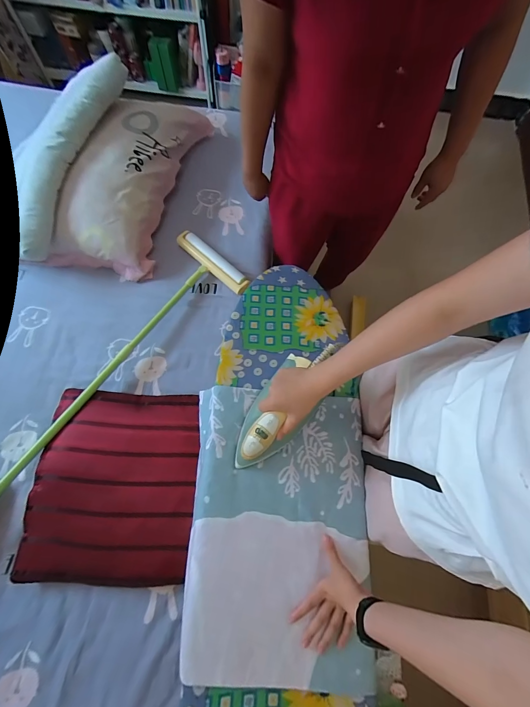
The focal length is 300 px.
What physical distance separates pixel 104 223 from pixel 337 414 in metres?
0.791

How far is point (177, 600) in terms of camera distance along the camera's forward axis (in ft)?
2.174

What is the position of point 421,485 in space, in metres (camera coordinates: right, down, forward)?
(0.210, 0.177, 0.405)

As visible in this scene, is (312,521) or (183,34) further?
(183,34)

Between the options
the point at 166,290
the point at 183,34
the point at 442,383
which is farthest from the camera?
the point at 183,34

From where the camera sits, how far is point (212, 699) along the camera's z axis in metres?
0.457

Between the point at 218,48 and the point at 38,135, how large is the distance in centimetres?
113.3

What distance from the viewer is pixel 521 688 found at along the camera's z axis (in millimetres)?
242

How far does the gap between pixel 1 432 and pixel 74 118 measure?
858 mm

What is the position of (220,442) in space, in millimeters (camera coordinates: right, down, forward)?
(-85, 171, 582)

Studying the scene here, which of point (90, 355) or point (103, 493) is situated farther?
point (90, 355)

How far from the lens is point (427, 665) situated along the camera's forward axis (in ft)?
1.048

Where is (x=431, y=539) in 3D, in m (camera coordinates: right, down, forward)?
(0.217, 0.242, 0.392)

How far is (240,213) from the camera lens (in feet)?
3.351

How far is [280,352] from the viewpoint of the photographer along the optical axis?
0.655m

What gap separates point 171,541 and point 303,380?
19.31 inches

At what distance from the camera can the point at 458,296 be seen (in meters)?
0.333

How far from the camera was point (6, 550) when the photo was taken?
70.1 centimetres

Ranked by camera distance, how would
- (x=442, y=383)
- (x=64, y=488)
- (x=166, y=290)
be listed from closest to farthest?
(x=442, y=383) → (x=64, y=488) → (x=166, y=290)

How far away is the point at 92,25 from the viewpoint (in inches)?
54.85

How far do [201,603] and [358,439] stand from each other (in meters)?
0.393

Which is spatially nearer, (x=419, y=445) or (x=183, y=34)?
(x=419, y=445)

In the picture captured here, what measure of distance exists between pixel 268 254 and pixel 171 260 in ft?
1.022
